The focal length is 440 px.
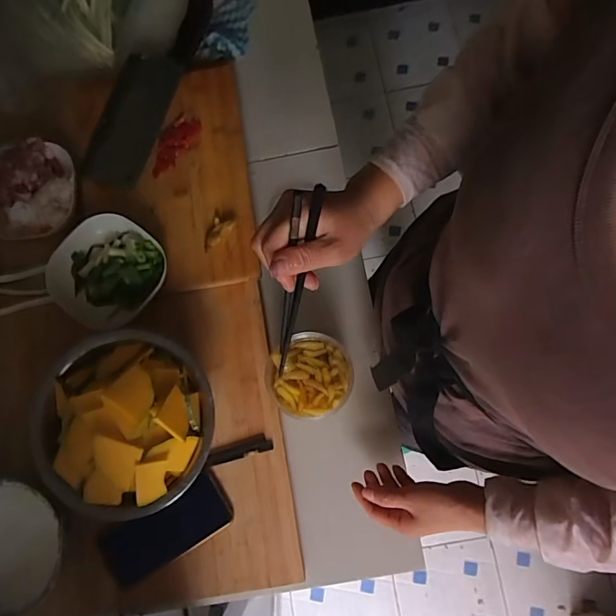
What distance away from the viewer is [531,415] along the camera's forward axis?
271 millimetres

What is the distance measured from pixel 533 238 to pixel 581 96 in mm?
69

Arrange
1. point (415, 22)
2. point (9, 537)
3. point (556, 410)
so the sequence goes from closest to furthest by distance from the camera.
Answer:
point (556, 410) → point (9, 537) → point (415, 22)

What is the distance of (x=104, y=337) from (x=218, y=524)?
0.882 ft

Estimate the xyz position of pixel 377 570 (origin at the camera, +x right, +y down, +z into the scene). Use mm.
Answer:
(87, 330, 519)

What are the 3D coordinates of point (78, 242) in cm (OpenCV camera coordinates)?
(-31.2, -8.7, 60.2)

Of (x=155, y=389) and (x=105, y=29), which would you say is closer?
(x=155, y=389)

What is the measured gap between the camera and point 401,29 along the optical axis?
1.70 metres

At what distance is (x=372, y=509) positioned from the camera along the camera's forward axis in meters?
0.47

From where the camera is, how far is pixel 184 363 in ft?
1.64

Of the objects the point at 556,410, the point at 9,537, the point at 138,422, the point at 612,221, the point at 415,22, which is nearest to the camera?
the point at 612,221

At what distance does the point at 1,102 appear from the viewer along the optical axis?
0.69m

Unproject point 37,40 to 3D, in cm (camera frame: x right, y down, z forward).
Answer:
(-43.1, -42.2, 72.9)

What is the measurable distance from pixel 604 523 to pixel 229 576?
1.339 feet

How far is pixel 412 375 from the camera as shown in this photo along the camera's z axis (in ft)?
1.43

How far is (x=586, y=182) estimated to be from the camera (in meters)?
0.22

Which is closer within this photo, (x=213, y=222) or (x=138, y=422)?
(x=138, y=422)

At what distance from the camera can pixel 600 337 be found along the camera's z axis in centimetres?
22.4

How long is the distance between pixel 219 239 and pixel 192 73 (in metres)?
0.27

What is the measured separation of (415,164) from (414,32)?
1.60 metres

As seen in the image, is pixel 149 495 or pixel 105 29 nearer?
pixel 149 495

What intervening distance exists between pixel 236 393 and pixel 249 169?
0.34m

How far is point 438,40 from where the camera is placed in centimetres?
166.6
